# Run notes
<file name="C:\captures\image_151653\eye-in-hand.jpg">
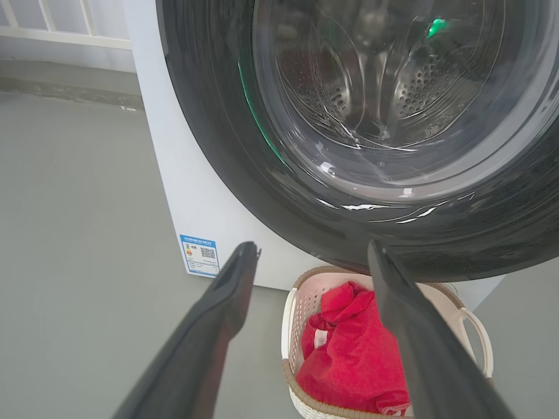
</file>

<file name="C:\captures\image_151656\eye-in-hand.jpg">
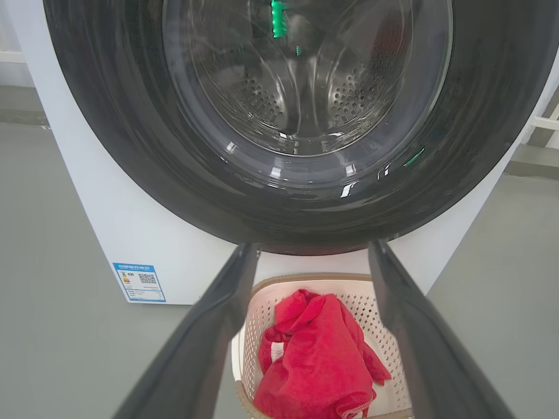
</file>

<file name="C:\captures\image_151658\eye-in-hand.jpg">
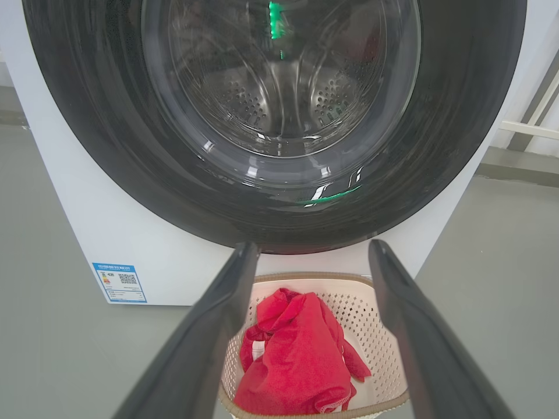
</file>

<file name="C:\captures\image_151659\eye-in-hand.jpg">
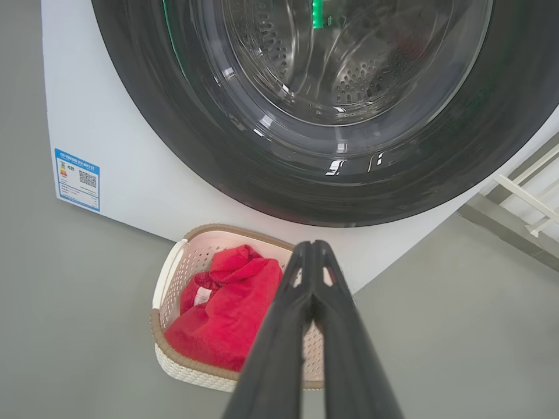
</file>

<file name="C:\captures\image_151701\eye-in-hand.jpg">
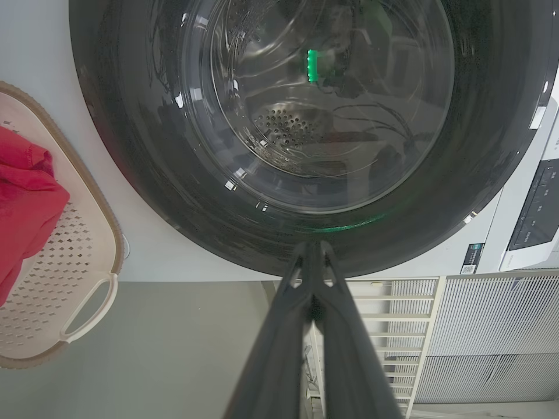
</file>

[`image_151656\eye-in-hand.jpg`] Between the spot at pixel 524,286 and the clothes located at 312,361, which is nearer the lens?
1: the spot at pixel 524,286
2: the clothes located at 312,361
2
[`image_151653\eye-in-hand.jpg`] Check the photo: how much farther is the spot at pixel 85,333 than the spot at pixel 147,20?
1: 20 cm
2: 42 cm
1
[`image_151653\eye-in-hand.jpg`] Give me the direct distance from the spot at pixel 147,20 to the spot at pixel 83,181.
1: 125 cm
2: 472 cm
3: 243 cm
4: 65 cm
4
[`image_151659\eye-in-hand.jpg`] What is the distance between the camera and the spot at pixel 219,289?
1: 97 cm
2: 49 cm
2
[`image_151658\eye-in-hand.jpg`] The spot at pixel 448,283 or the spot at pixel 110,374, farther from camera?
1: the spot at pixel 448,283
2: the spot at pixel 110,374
1
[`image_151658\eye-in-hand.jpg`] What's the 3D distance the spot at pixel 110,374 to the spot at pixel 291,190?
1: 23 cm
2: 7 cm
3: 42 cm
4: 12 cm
3
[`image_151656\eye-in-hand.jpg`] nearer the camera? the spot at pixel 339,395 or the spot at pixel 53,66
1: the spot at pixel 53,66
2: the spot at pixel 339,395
1
